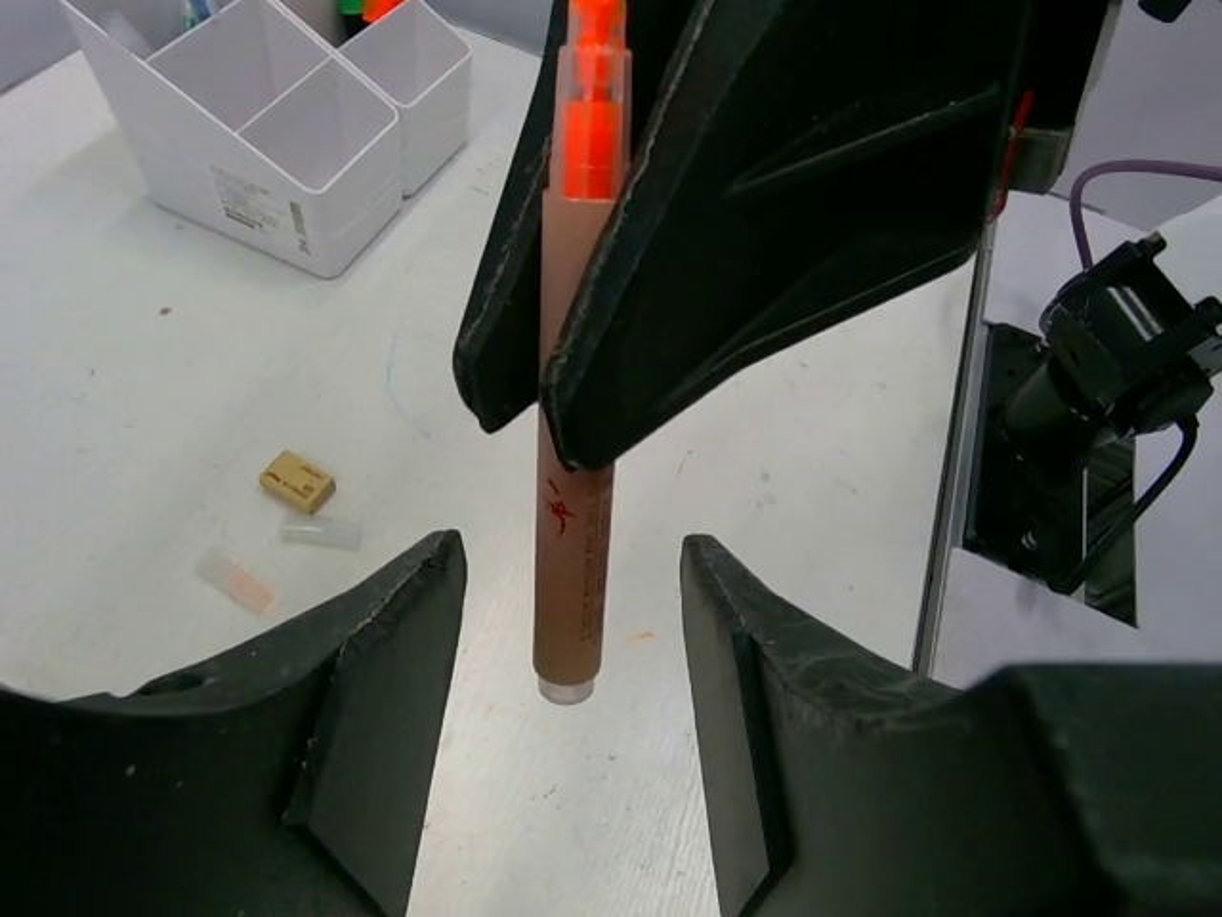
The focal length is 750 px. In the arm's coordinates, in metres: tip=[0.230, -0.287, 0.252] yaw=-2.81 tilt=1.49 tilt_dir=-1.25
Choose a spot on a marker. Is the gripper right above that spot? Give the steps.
Marker: pixel (592, 85)
Where the gripper would land: (569, 549)
Gap right in the picture ≈ -0.008 m (as if seen from straight overhead; perspective puts the point's pixel right of the landing spot)
Gap up in the picture ≈ 0.016 m
Picture right, in the arm's axes = (cos(yaw), sin(yaw)) = (cos(-2.81), sin(-2.81)) = (-0.946, -0.326)
Picture up, in the arm's axes = (-sin(yaw), cos(yaw)) = (0.326, -0.946)
Move = gap right * picture right + gap up * picture up = -0.008 * (-0.946, -0.326) + 0.016 * (0.326, -0.946) = (0.013, -0.013) m
Target = tip + move = (0.230, -0.287) + (0.013, -0.013) = (0.243, -0.300) m
Length of the move = sqrt(0.013^2 + (-0.013)^2) = 0.018 m
Lined up (within 0.02 m)? 0.018 < 0.02, so yes
